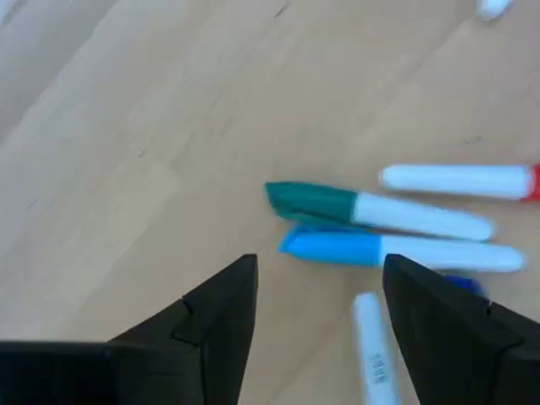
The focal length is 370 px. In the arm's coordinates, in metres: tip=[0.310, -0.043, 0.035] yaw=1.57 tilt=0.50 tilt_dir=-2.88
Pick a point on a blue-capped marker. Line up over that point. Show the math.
Blue-capped marker: pixel (330, 245)
Going straight down, the gripper lands at: (315, 265)
Gap right in the image ≈ 0.006 m
Gap up in the image ≈ 0.008 m
Image right, in the arm's axes = (cos(yaw), sin(yaw)) = (cos(1.57), sin(1.57)) = (0.001, 1.000)
Image up, in the arm's axes = (-sin(yaw), cos(yaw)) = (-1.000, 0.001)
Move = gap right × image right + gap up × image up = 0.006 × (0.001, 1.000) + 0.008 × (-1.000, 0.001) = (-0.008, 0.006) m
Goal = tip + move = (0.310, -0.043) + (-0.008, 0.006) = (0.302, -0.037) m
Distance to move = √((-0.008)² + 0.006²) = 0.010 m
Lined up before moving (within 0.02 m)? 0.010 < 0.02, so yes
